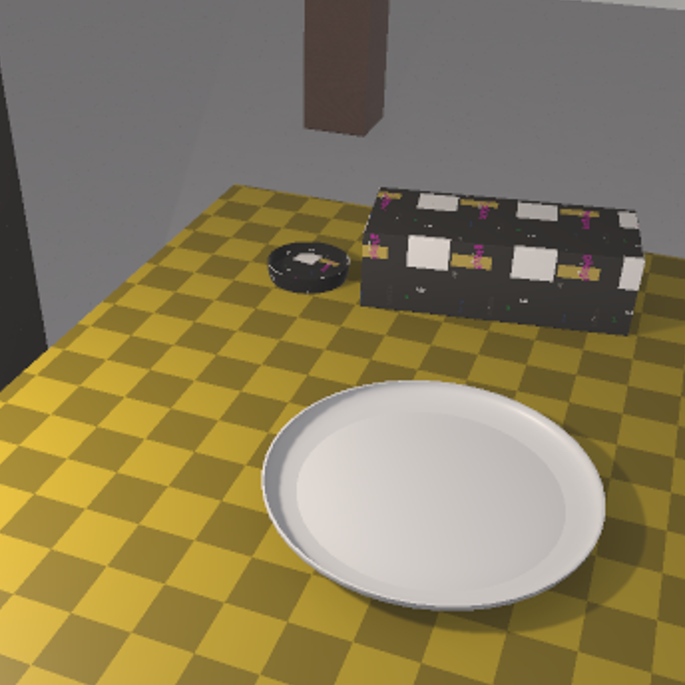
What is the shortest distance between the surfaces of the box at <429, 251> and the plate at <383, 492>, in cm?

approx. 14.2 centimetres

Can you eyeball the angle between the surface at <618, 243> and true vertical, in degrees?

approx. 90°

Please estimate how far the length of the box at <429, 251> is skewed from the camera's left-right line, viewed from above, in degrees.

approx. 10°

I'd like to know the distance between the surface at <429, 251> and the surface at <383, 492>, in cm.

approx. 28.3 centimetres

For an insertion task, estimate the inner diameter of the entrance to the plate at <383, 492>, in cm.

approx. 24.8 centimetres

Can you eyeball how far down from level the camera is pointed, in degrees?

approx. 32°

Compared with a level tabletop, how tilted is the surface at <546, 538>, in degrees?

approx. 1°

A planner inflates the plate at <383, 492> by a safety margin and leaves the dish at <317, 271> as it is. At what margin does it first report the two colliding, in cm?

approx. 19.0 centimetres

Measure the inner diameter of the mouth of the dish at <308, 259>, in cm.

approx. 8.3 centimetres

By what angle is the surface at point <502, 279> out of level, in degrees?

approx. 90°

